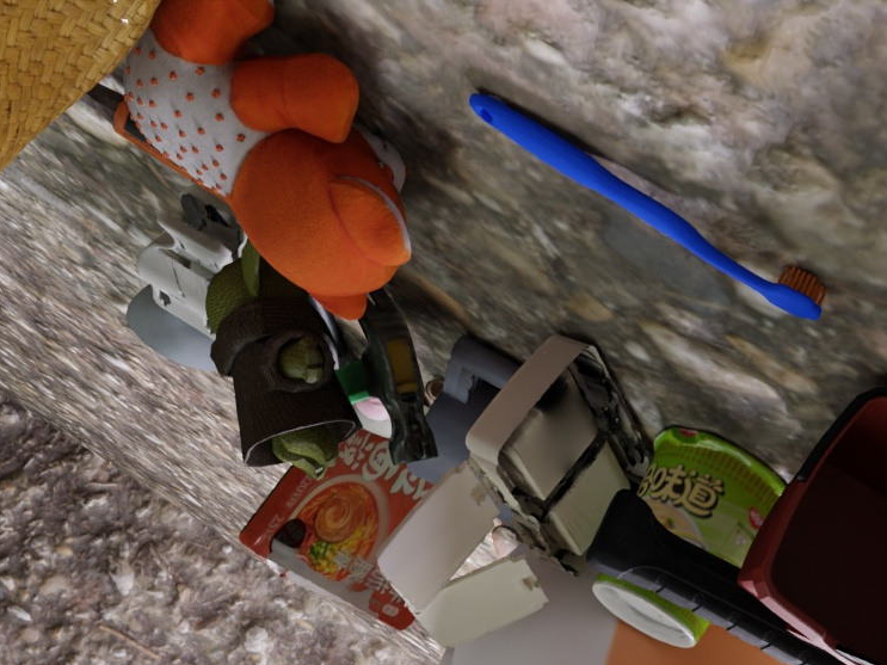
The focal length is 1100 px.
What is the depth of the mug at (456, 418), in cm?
76.1
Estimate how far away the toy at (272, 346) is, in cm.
72.9
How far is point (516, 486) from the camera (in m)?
0.65
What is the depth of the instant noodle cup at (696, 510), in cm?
67.4
